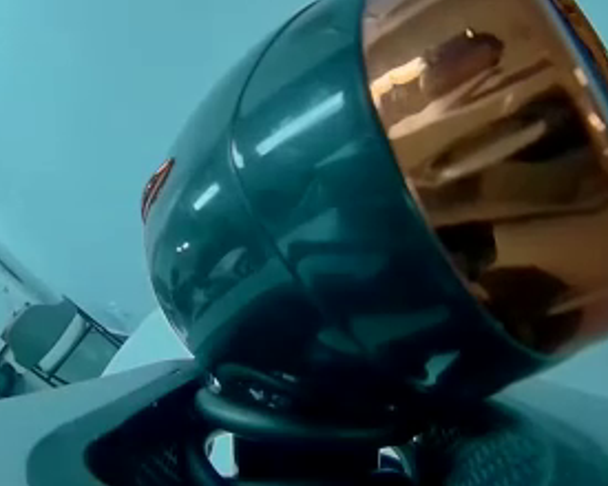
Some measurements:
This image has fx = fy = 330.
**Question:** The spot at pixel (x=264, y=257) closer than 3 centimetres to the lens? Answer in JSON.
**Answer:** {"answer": false}

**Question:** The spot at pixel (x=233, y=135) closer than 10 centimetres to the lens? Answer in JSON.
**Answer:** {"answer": true}

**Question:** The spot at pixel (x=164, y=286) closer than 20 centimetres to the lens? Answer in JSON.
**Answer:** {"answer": true}

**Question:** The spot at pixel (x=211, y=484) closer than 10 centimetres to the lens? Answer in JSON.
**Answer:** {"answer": true}

